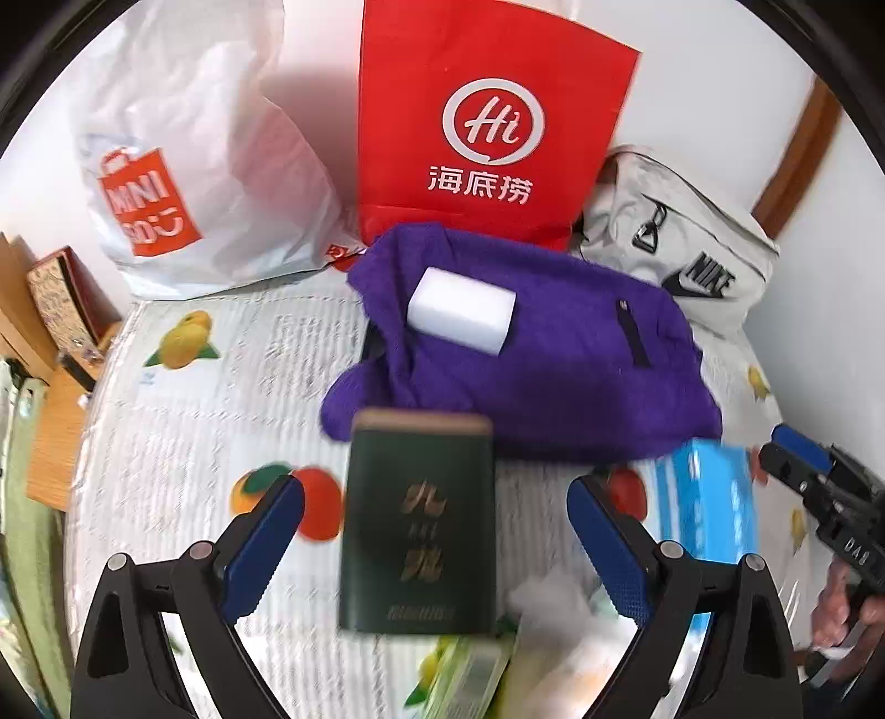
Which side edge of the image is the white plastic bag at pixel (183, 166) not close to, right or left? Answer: Right
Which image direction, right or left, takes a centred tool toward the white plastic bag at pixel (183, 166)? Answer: Left
